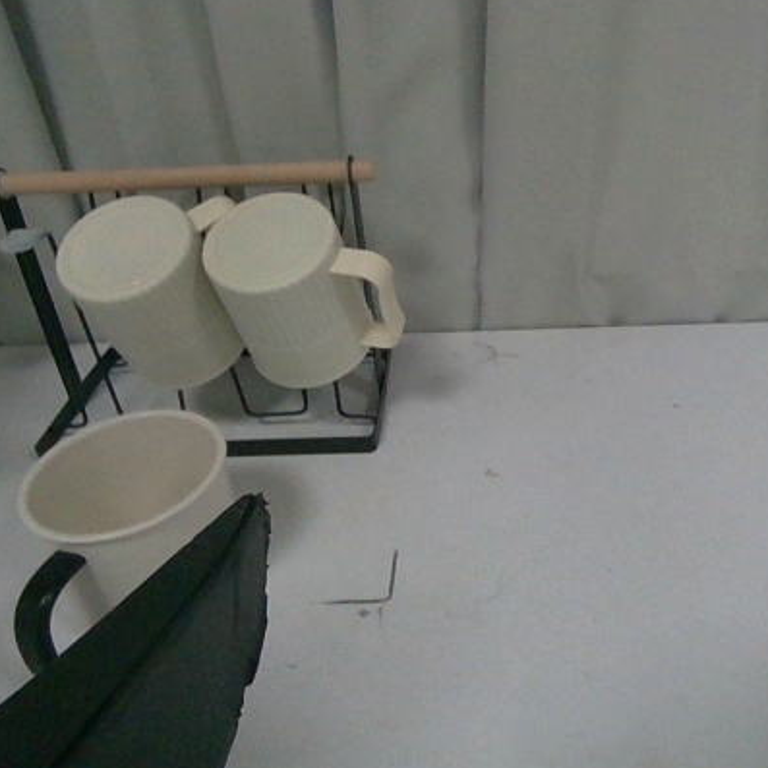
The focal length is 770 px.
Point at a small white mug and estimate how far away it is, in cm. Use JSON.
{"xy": [128, 260], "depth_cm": 41.5}
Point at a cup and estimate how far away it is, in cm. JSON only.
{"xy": [287, 279], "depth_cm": 40.8}
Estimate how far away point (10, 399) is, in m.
0.575
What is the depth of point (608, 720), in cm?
34.8
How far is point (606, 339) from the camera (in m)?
0.631
